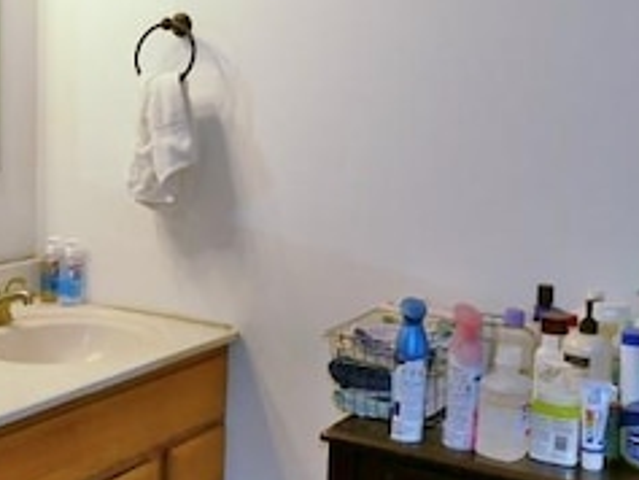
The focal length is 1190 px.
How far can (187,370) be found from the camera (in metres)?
2.46

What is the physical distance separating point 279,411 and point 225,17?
2.81 feet

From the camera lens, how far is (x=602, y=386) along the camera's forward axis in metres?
1.99

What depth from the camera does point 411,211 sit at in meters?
2.44

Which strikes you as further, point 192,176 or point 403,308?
point 192,176

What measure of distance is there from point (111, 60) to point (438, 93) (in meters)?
0.76

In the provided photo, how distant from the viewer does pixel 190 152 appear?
99.2 inches

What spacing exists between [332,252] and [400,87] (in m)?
0.37

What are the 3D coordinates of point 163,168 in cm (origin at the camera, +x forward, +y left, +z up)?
(249, 33, 15)

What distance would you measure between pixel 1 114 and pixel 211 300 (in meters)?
0.65

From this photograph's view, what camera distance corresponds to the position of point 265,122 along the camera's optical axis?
2534 millimetres

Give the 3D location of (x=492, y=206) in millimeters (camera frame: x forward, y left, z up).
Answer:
(2368, -323, 67)

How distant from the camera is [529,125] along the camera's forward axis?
2.32 m

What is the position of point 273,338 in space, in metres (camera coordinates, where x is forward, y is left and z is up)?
(2.59, 0.10, -0.21)

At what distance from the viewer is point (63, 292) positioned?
2.70 metres

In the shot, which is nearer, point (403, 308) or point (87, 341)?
point (403, 308)

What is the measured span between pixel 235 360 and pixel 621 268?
827 millimetres

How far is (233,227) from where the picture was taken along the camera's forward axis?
260 cm

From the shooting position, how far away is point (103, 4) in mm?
2657

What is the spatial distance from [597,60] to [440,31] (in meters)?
0.29

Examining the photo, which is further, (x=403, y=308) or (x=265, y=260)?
(x=265, y=260)
